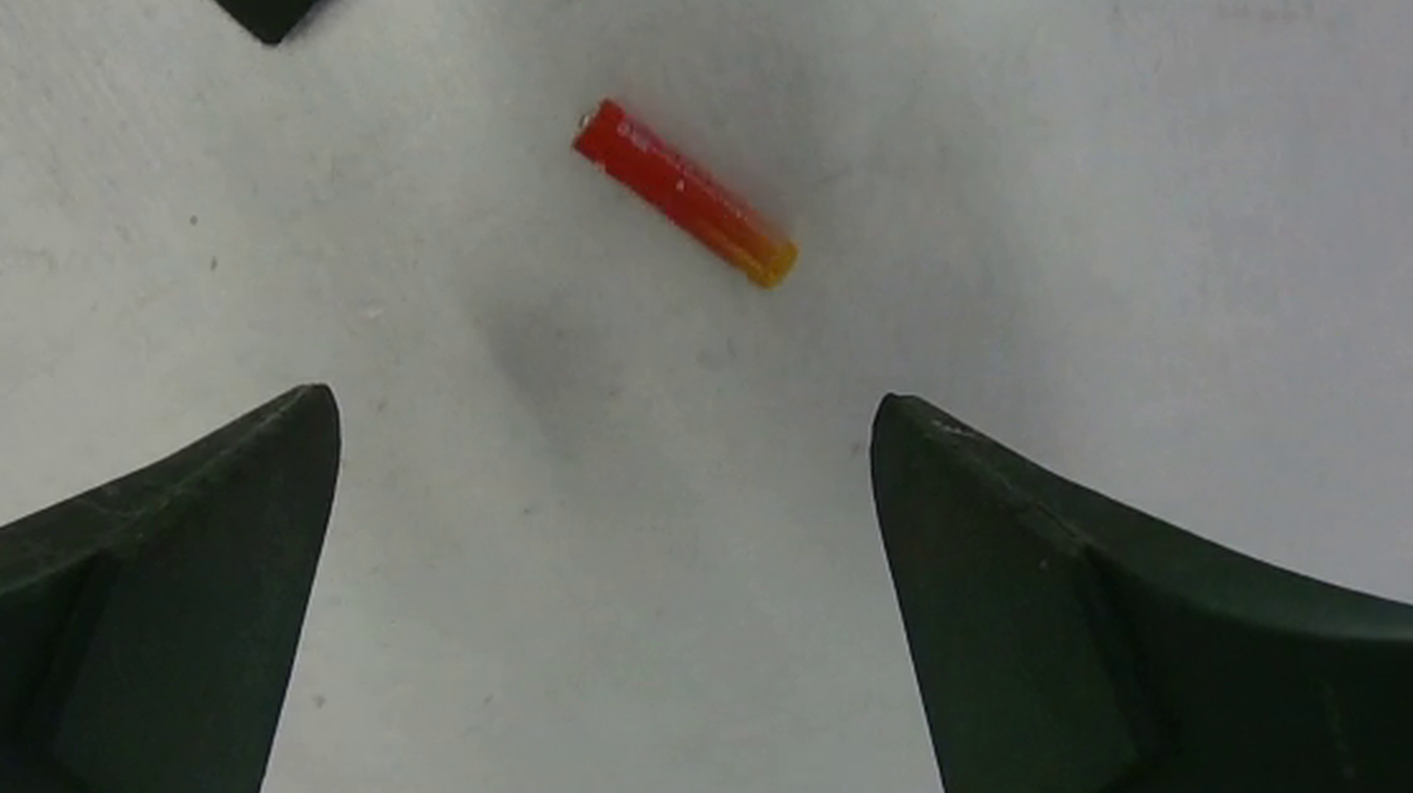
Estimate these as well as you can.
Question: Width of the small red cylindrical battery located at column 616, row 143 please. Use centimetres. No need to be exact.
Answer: 1 centimetre

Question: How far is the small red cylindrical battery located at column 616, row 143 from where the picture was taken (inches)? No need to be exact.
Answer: 7 inches

